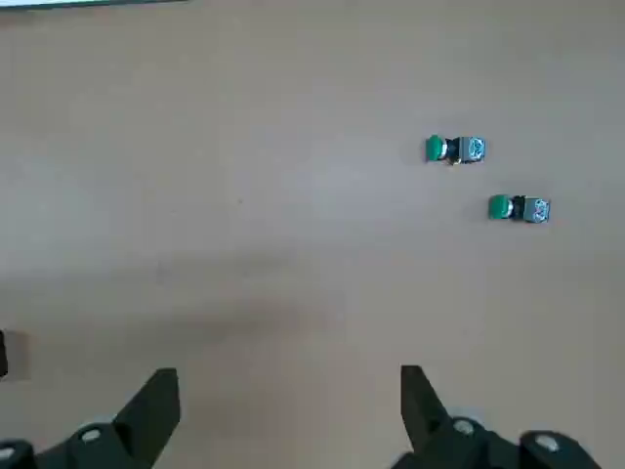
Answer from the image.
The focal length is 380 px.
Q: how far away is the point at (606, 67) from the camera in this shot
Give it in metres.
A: 0.590
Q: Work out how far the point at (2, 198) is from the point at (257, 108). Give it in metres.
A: 0.403
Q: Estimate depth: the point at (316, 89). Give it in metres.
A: 0.573
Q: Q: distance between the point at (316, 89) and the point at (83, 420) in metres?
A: 0.627
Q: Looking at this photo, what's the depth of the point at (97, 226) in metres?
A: 0.569
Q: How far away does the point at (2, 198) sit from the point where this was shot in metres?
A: 0.560
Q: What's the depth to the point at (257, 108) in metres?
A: 0.569
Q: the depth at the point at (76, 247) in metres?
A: 0.569
